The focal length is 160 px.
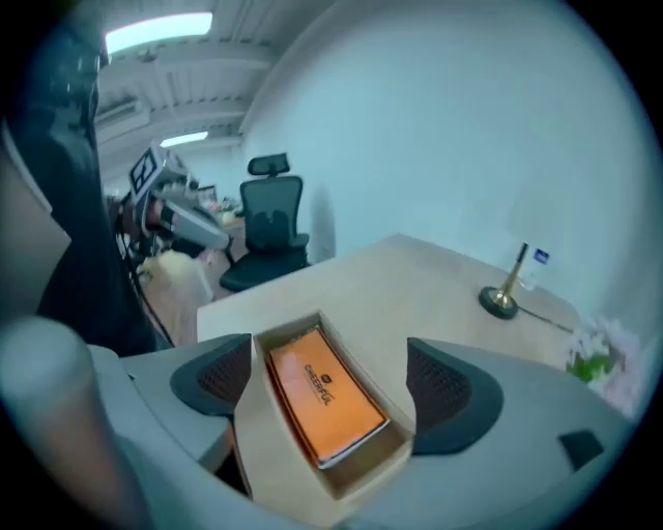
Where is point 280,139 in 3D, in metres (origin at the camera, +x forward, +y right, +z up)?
(1.241, -0.504, 1.210)

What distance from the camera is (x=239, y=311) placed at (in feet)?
1.16

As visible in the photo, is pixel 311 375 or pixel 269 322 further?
pixel 269 322

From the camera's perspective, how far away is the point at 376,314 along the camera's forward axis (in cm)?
34.1

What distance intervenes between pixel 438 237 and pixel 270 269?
0.85m

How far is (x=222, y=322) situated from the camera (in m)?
0.32

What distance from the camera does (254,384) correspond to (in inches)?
8.40

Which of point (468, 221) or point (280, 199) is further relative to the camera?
point (280, 199)

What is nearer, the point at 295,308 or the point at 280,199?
the point at 295,308

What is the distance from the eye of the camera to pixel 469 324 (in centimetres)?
27.7

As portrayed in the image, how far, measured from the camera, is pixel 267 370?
17.5cm

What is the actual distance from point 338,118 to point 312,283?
1017mm

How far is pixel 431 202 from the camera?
0.60m

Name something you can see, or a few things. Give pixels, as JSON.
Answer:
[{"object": "container", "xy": [271, 457]}]

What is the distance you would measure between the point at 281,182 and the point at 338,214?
0.42m

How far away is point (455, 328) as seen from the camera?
0.28 meters

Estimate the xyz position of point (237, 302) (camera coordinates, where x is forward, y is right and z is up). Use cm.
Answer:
(37.8, -25.4, -10.5)

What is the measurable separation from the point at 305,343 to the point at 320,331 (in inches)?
1.13
